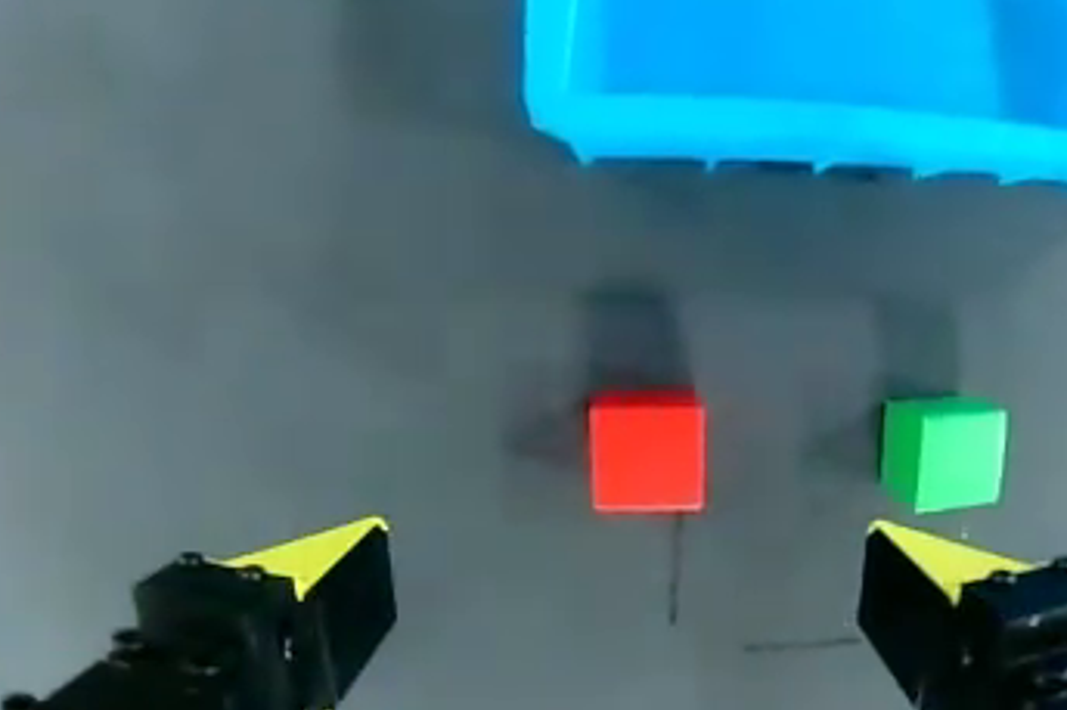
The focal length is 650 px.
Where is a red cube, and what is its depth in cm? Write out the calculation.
Position in the image: (649, 448)
Edges: (645, 392), (645, 513)
Size in the image = 513 − 392 = 121 px
Physical size ≈ 3.3 cm
Distance from the camera = focal length × physical size ÷ size in the image = 650 × 3.3 ÷ 121 = 17.7 cm
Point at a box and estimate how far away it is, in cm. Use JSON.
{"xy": [876, 128], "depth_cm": 12.6}
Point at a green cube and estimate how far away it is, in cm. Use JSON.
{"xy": [944, 454], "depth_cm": 16.8}
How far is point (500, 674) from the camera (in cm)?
19.7
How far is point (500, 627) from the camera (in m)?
0.20
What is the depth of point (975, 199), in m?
0.20
